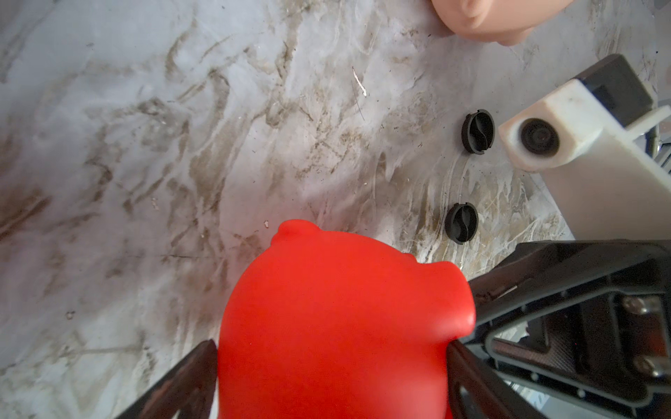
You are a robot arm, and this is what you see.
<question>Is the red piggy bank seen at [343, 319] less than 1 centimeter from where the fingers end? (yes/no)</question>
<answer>no</answer>
